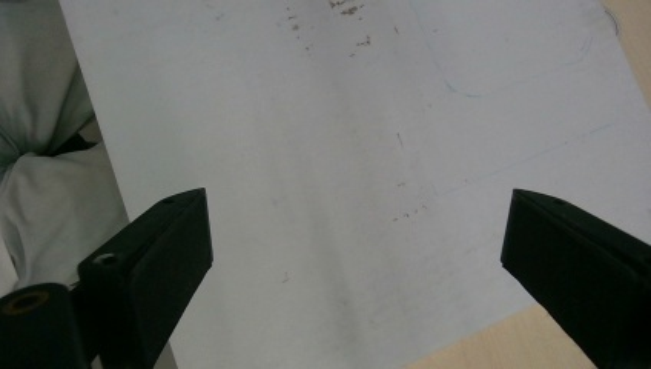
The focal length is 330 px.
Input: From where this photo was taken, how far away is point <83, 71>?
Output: Around 28.0 centimetres.
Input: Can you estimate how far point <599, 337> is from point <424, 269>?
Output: Close to 23.2 centimetres.
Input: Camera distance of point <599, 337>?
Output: Roughly 6.7 centimetres.
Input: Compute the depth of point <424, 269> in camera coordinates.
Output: Roughly 29.3 centimetres.
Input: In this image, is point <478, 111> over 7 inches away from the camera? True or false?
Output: True.
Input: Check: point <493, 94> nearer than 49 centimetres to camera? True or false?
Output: True.
